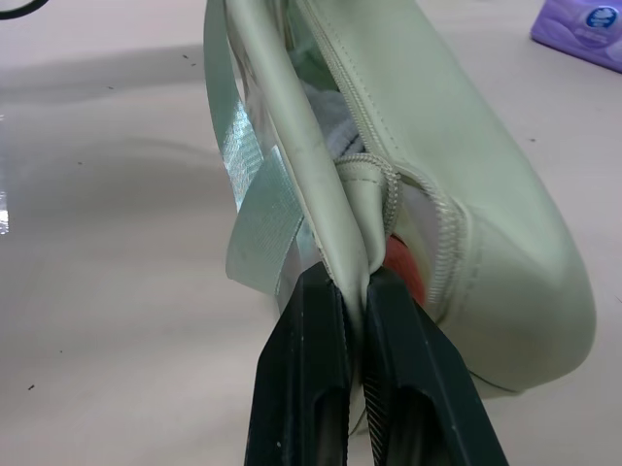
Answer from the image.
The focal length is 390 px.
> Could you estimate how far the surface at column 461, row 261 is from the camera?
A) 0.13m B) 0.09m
B
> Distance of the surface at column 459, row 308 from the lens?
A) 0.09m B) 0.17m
A
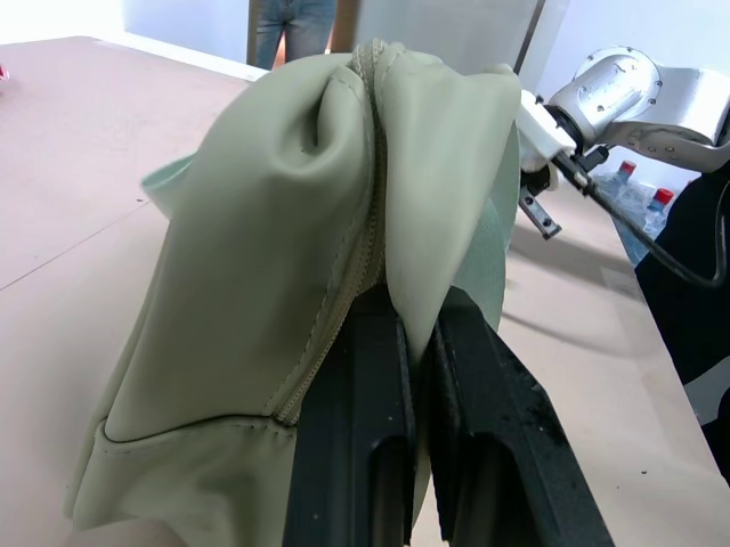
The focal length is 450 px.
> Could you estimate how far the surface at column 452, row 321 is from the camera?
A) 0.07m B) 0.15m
A
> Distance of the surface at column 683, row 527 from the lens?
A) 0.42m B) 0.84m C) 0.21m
C
